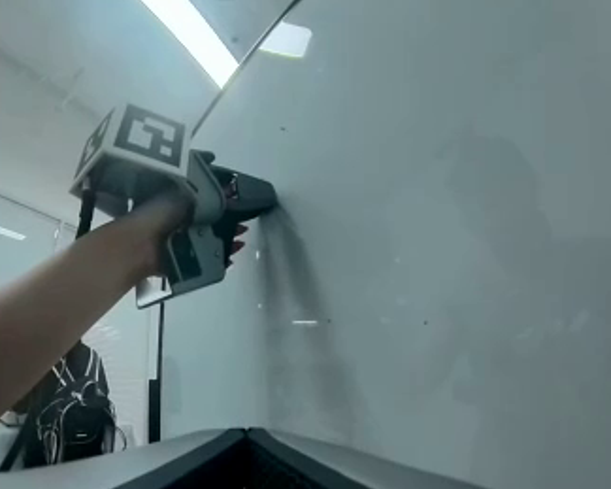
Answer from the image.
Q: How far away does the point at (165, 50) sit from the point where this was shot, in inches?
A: about 72.8 inches
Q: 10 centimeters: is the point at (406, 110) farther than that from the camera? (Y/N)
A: Y
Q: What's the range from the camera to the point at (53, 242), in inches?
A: about 69.0 inches
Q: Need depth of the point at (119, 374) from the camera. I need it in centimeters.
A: about 202.8 centimeters
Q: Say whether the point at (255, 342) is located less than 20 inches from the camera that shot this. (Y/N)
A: Y
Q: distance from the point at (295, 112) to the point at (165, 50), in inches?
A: about 88.8 inches
